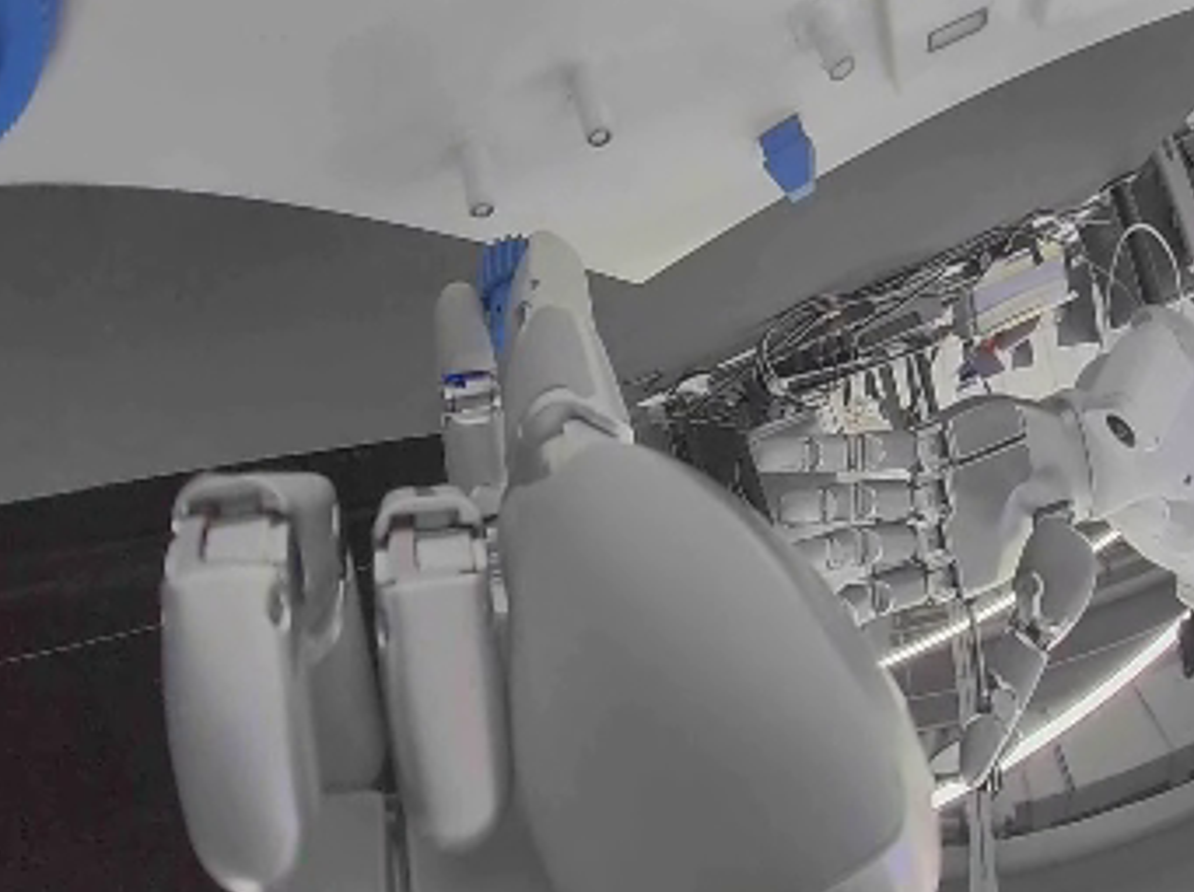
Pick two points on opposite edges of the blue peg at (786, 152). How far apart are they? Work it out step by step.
Physical span ~ 2.5 cm
Opposite edges: (775, 128), (807, 194)
Span in pixels = sqrt((807 - 775)**2 + (194 - 128)**2) = 73 px
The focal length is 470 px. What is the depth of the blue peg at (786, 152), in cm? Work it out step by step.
Distance = focal length * physical span / span in pixels = 470 * 2.5 / 73 = 16.1 cm
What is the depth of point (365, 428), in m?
0.343
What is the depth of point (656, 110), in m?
0.142
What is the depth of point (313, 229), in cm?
12.7
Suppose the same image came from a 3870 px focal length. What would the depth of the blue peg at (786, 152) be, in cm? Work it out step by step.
Distance = focal length * physical span / span in pixels = 3870 * 2.5 / 73 = 132.5 cm
